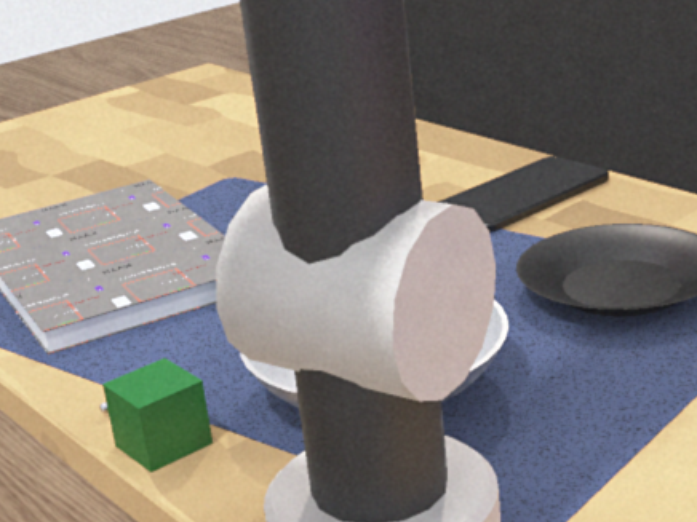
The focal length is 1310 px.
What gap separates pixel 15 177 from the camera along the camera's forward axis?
125.0cm

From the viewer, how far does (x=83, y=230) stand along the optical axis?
104.9 cm

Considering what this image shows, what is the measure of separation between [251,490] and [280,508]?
8.5cm

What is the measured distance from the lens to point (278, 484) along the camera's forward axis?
64.9 centimetres

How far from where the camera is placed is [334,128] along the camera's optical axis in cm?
53.1

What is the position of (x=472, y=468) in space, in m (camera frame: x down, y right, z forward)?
(0.102, 0.061, 0.644)

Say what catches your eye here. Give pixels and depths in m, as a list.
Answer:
- cube (159, 414): 0.732 m
- phone (528, 190): 1.055 m
- plate (622, 267): 0.913 m
- book (99, 264): 0.981 m

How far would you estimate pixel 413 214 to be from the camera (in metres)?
0.555

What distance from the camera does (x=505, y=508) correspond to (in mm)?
670

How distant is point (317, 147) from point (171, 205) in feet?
1.844

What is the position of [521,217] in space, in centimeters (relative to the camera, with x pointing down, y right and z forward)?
(-3.3, 13.4, 101.9)

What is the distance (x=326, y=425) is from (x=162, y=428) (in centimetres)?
17.1

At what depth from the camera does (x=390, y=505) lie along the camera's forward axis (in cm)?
60.5

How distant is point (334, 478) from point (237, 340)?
0.257 feet

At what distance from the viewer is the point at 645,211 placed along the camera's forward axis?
101.4 centimetres
